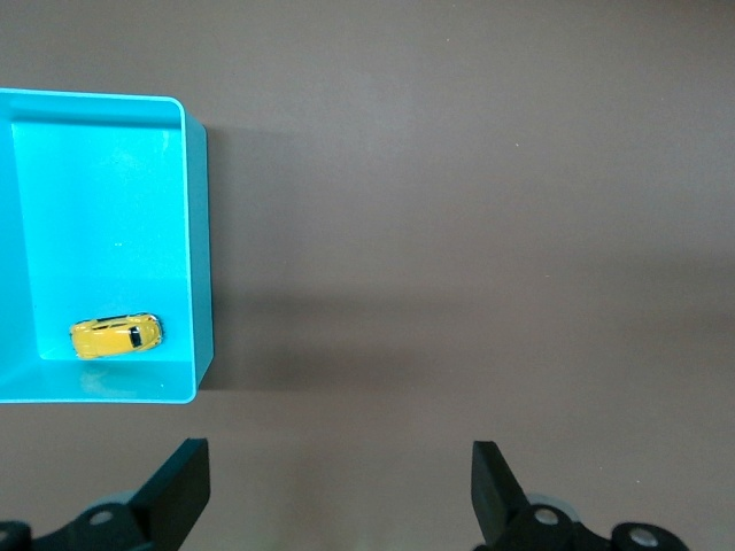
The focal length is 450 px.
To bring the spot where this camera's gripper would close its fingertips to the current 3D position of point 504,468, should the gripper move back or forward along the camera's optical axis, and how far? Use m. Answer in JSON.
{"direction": "back", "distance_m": 0.038}

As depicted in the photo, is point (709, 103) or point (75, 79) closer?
point (75, 79)

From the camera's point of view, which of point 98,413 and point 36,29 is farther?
point 98,413

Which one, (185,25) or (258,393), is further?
(258,393)

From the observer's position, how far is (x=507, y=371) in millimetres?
616

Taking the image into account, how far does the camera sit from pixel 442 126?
21.51 inches

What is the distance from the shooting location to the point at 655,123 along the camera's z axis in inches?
22.11

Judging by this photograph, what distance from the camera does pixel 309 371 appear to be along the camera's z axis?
23.56 inches

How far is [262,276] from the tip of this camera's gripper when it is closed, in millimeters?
430

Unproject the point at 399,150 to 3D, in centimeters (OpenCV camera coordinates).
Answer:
(3.5, -16.0, 54.9)

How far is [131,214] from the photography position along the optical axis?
1.787ft

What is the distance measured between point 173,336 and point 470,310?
39.1cm

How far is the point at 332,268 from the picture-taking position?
0.573 meters

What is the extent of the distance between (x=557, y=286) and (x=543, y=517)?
0.539 meters

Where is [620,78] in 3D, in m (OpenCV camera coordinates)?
(0.310, -0.251, 0.548)

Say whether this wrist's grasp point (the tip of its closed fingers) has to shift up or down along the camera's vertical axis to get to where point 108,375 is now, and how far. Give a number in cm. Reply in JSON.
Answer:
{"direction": "down", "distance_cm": 5.4}

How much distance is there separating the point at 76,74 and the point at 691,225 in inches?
31.20

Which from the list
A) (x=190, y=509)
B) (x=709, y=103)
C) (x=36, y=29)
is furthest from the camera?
(x=709, y=103)

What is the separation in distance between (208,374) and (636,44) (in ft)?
2.249

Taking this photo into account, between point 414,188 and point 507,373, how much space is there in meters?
0.285

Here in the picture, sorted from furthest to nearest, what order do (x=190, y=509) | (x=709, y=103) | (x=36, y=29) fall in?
(x=709, y=103), (x=36, y=29), (x=190, y=509)

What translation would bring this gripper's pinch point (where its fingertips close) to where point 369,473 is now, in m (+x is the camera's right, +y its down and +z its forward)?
(0.008, 0.214, 0.470)

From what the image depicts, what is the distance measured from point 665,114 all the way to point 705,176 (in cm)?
10.1

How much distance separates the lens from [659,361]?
0.628 metres

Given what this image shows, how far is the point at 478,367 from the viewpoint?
61.3 centimetres

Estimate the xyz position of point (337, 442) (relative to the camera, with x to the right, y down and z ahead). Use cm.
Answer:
(-4.8, 22.7, 62.2)

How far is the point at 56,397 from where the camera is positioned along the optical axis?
485 mm
